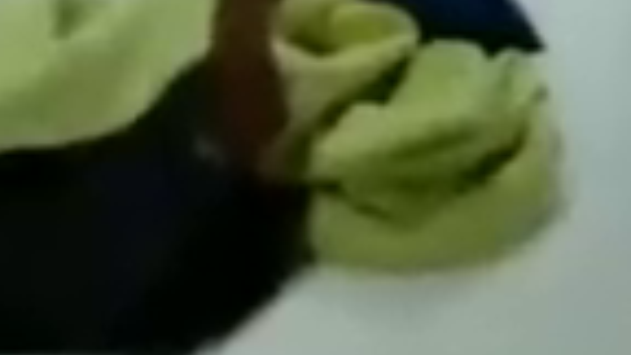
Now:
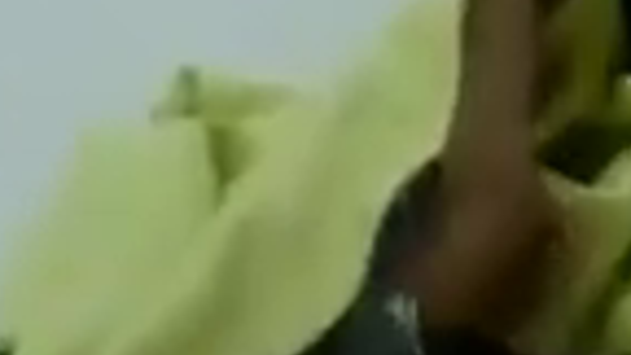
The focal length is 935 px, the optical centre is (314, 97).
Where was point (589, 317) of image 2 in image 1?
[297, 146]
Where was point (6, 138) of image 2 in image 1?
out of view
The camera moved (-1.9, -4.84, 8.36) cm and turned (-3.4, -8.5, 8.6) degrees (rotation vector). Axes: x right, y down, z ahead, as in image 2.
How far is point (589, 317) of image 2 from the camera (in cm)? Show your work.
In image 1: (297, 146)
Lens distortion: too large to triangulate
Depth ≈ 17.8 cm
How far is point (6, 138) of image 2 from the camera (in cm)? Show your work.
In image 1: out of view, so can't triangulate
Depth ≈ 28.5 cm
